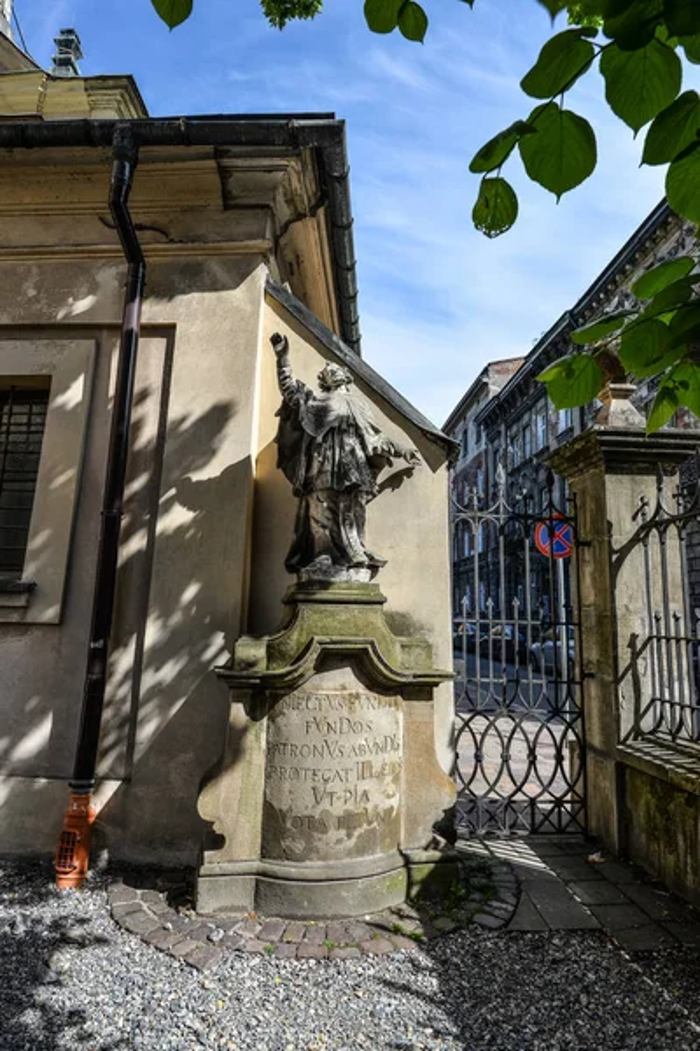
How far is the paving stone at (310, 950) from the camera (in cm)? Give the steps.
Edges: (296, 950), (327, 952)
Real span ≈ 15.3 cm
Apparent span = √((327 - 296)² + (952 - 950)²) = 31 px
Focal length ≈ 610 px
Depth = focal length · real span / apparent span = 610 · 15.3 / 31 = 301.1 cm
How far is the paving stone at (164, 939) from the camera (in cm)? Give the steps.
Edges: (142, 938), (181, 938)
Real span ≈ 20.2 cm
Apparent span = 181 - 142 = 39 px
Depth = focal length · real span / apparent span = 610 · 20.2 / 39 = 315.9 cm
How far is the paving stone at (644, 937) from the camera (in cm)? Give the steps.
Edges: (612, 933), (676, 942)
Real span ≈ 34.0 cm
Apparent span = √((676 - 612)² + (942 - 933)²) = 65 px
Depth = focal length · real span / apparent span = 610 · 34.0 / 65 = 319.1 cm
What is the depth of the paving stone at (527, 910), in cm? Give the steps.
Edges: (508, 925), (547, 925)
Real span ≈ 22.0 cm
Apparent span = 547 - 508 = 39 px
Depth = focal length · real span / apparent span = 610 · 22.0 / 39 = 344.1 cm
